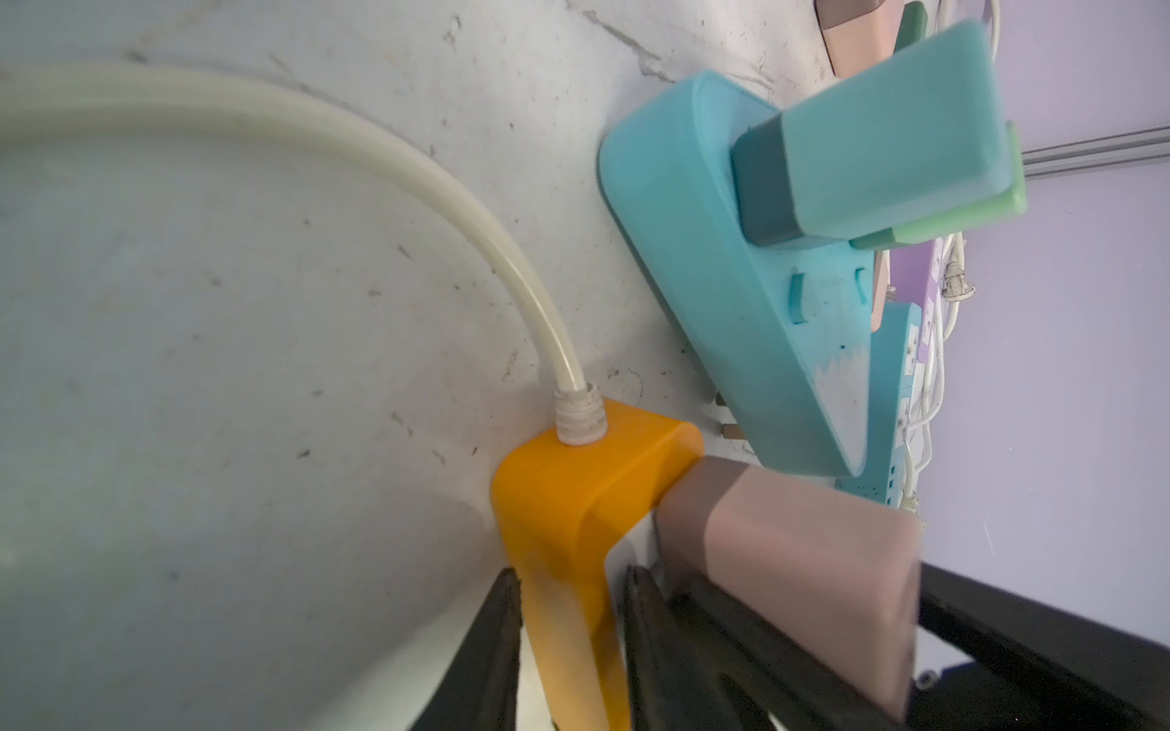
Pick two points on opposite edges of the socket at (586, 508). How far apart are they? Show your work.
Physical size: about 7.6 cm
Edges: (541, 678), (615, 401)
Size in pixels = sqrt((615 - 541)^2 + (678 - 401)^2) = 287 px
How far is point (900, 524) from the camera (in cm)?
7.7
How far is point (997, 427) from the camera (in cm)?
61.9
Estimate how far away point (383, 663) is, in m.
0.090
